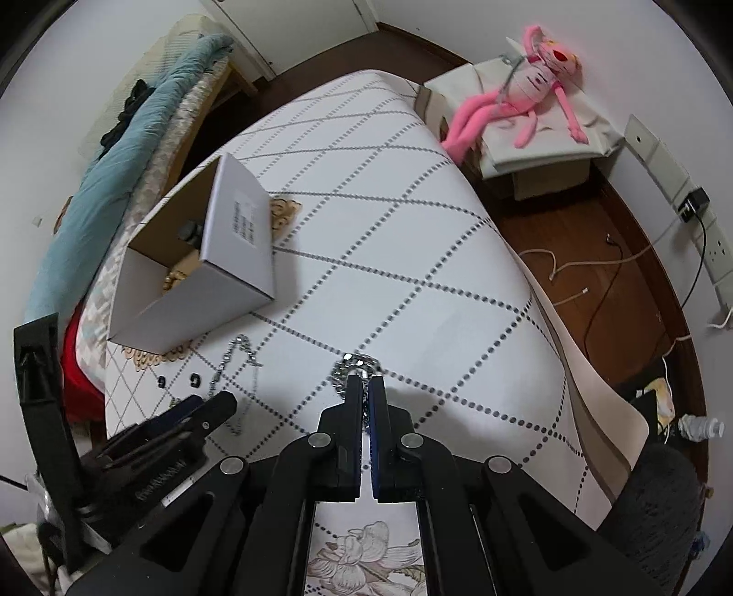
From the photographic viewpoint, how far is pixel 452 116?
19.57 inches

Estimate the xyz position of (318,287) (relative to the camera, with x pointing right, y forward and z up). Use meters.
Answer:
(-0.033, 0.197, 0.017)

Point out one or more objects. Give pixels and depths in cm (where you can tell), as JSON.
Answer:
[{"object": "pink plush toy", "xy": [527, 92]}, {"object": "teal blanket", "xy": [115, 174]}, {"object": "chunky silver link bracelet", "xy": [353, 367]}, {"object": "table", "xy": [412, 275], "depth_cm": 17.2}]

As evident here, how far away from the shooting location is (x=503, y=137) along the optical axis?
0.45 metres

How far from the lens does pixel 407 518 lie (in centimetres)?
12.9

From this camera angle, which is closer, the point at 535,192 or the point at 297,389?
the point at 297,389

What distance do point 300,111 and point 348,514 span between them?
1.392 ft

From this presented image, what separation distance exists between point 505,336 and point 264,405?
6.45 inches

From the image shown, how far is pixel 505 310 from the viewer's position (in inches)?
5.66

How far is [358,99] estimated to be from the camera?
260 millimetres

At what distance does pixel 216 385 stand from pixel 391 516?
0.17m

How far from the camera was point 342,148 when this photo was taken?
236mm

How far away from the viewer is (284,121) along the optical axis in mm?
303

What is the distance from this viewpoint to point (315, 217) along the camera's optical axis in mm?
219

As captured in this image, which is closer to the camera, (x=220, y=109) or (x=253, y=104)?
(x=253, y=104)

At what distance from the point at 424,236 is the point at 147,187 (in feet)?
2.52

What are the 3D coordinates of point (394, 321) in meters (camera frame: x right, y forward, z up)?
(0.018, 0.169, -0.006)

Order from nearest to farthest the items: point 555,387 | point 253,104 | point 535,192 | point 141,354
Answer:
point 555,387
point 141,354
point 535,192
point 253,104
